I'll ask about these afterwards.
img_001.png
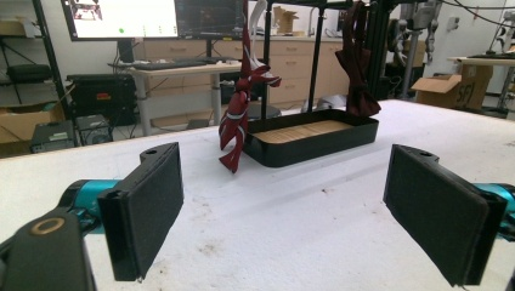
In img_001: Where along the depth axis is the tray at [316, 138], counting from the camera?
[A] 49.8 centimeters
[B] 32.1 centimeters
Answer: [B] 32.1 centimeters
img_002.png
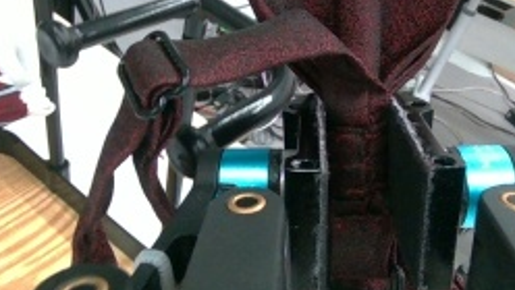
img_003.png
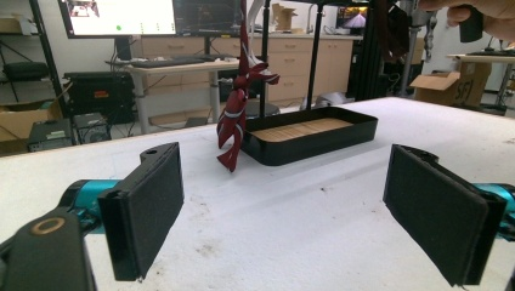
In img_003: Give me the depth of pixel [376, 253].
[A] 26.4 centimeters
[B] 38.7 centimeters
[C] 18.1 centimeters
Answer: [C] 18.1 centimeters
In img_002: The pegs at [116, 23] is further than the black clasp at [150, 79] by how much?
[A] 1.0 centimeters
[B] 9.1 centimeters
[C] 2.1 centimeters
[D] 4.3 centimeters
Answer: [D] 4.3 centimeters
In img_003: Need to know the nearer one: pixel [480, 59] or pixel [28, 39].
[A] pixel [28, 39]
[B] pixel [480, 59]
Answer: [B] pixel [480, 59]
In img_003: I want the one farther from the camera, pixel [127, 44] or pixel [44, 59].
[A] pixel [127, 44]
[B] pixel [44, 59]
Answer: [B] pixel [44, 59]
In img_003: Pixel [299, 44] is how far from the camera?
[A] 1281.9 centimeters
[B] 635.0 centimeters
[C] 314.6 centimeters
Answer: [C] 314.6 centimeters
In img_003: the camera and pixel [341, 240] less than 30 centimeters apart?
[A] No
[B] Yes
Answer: [B] Yes
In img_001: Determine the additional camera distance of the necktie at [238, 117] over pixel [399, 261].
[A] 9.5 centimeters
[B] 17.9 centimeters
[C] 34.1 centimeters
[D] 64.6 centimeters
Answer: [A] 9.5 centimeters
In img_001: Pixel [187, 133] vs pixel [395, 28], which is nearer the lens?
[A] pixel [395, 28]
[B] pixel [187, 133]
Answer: [B] pixel [187, 133]
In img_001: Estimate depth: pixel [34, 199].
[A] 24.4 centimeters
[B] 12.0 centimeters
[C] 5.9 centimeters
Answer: [A] 24.4 centimeters
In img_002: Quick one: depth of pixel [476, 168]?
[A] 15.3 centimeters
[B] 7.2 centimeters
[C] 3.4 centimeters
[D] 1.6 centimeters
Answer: [B] 7.2 centimeters
